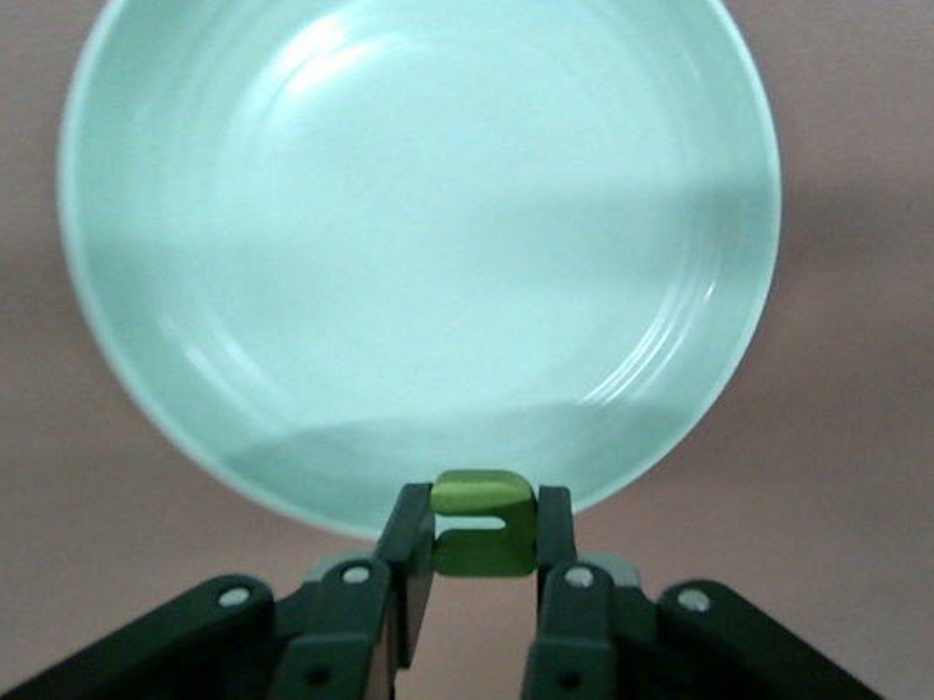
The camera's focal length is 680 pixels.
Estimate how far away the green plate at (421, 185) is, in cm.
18.9
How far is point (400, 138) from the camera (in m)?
0.202
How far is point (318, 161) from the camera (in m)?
0.201
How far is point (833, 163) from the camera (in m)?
0.219
